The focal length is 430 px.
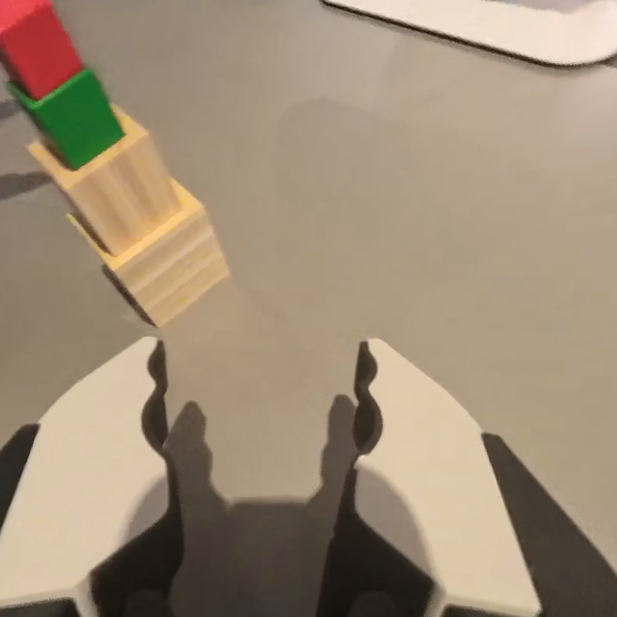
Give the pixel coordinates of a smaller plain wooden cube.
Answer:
(121,187)

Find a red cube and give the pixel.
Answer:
[29,37]

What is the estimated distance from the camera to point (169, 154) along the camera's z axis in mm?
308

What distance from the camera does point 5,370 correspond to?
224 millimetres

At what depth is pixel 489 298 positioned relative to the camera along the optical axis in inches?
8.67

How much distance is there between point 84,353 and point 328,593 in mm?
173

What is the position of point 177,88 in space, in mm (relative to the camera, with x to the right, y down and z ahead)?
(-103, -164, 350)

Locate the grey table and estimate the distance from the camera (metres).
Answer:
(416,204), 0.259 metres

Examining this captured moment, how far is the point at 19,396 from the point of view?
21.4 cm

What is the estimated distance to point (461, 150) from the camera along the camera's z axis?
0.909 feet

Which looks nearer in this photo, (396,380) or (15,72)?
(396,380)

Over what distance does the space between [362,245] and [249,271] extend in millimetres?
63

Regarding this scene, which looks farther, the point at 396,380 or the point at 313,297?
the point at 313,297

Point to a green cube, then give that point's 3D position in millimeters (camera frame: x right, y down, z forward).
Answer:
(76,120), at (-82, -64, 155)

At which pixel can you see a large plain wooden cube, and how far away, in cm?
(171, 265), 21.1 cm

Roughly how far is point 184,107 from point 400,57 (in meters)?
0.154

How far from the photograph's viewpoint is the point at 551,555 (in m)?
0.066

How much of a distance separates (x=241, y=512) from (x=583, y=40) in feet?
1.116

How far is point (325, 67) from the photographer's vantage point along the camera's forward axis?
33.8 cm

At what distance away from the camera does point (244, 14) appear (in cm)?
39.3

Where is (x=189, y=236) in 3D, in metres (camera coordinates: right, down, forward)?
(-0.058, -0.033, 0.209)
